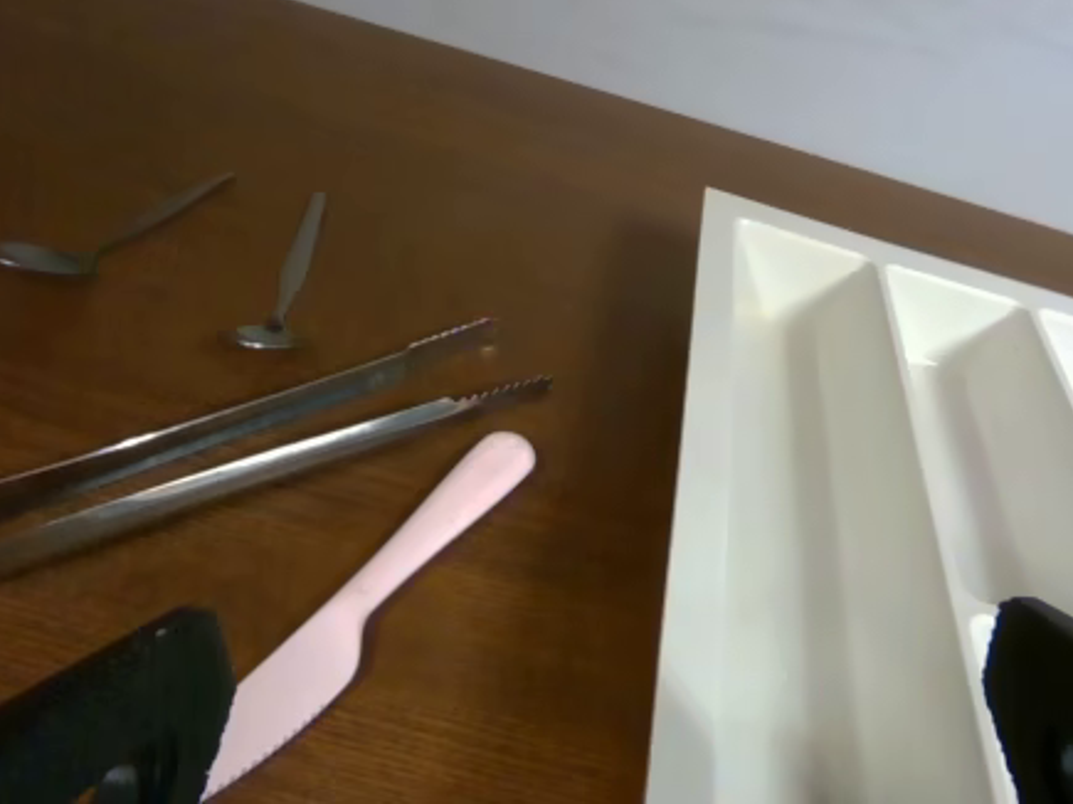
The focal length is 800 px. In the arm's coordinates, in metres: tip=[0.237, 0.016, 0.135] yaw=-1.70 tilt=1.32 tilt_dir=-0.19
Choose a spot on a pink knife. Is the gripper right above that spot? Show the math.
Pink knife: pixel (297, 681)
Going straight down, the gripper lands: below the image
Offset right in the image ~ -0.053 m
Offset up in the image ~ 0.060 m
Image right, in the arm's axes = (cos(yaw), sin(yaw)) = (cos(-1.70), sin(-1.70)) = (-0.129, -0.992)
Image up, in the arm's axes = (-sin(yaw), cos(yaw)) = (0.992, -0.129)
Move = offset right * image right + offset up * image up = -0.053 * (-0.129, -0.992) + 0.060 * (0.992, -0.129) = (0.066, 0.045) m
New position = tip + move = (0.237, 0.016) + (0.066, 0.045) = (0.303, 0.061) m
Length of the move = sqrt(0.066**2 + 0.045**2) = 0.080 m
Lined up (within 0.02 m)? 0.080 >= 0.02, so no
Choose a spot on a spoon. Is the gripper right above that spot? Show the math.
Spoon: pixel (23, 257)
Going straight down, the gripper lands: below the image
Offset right in the image ~ -0.209 m
Offset up in the image ~ 0.219 m
Image right, in the arm's axes = (cos(yaw), sin(yaw)) = (cos(-1.70), sin(-1.70)) = (-0.129, -0.992)
Image up, in the arm's axes = (-sin(yaw), cos(yaw)) = (0.992, -0.129)
Move = offset right * image right + offset up * image up = -0.209 * (-0.129, -0.992) + 0.219 * (0.992, -0.129) = (0.244, 0.179) m
New position = tip + move = (0.237, 0.016) + (0.244, 0.179) = (0.481, 0.195) m
Length of the move = sqrt(0.244**2 + 0.179**2) = 0.303 m
Lined up (within 0.02 m)? 0.303 >= 0.02, so no
